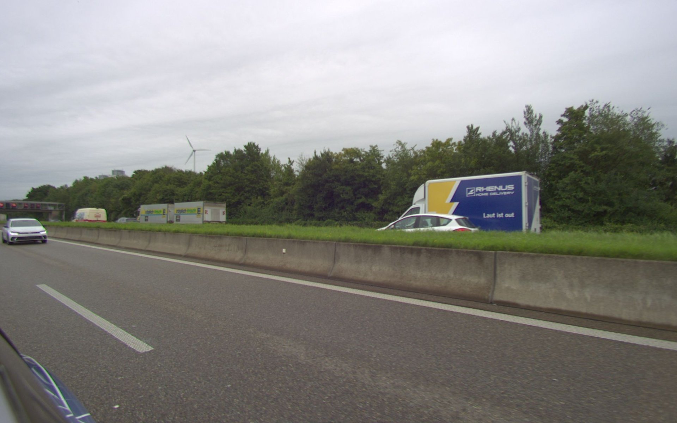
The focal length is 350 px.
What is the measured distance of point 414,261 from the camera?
668 centimetres

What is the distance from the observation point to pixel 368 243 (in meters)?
7.58

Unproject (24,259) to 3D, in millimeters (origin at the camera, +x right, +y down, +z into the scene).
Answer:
(-11296, 1770, 12878)

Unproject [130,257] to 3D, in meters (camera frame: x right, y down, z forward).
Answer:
(-7.49, 1.69, 12.97)

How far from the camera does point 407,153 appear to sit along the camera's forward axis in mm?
42385

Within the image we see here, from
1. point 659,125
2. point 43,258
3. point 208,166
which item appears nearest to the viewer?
point 43,258

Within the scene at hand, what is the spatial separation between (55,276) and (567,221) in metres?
15.6

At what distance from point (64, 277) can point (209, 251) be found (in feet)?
12.7

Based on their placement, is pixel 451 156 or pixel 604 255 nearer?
pixel 604 255

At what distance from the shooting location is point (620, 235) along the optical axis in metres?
6.76

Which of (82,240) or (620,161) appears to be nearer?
(82,240)

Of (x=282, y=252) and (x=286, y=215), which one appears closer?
(x=282, y=252)

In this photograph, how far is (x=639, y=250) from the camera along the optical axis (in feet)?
15.7

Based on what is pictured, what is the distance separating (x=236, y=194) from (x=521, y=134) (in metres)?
47.5

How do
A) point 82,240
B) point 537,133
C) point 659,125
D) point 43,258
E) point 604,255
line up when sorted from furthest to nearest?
point 537,133 > point 659,125 > point 82,240 > point 43,258 > point 604,255

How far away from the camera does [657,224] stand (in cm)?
2693

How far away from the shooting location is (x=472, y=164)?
1440 inches

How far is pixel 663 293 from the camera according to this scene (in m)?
4.44

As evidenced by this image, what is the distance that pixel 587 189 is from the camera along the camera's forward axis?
1191cm

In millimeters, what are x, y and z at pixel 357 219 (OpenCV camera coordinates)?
(3186, 1124, 46804)

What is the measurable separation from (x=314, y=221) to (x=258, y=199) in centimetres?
1824

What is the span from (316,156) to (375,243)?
4399cm

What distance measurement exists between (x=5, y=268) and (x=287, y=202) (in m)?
49.7
